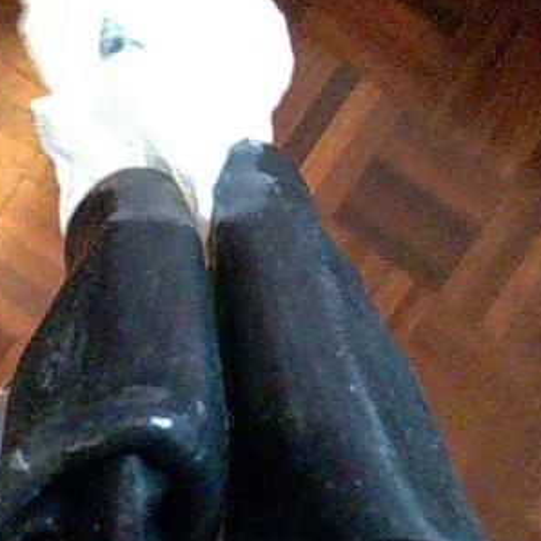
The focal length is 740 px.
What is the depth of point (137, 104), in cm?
9.1
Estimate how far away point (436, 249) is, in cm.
71.5
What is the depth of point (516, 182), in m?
0.71
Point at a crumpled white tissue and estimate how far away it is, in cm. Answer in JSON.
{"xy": [138, 29], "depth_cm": 9.5}
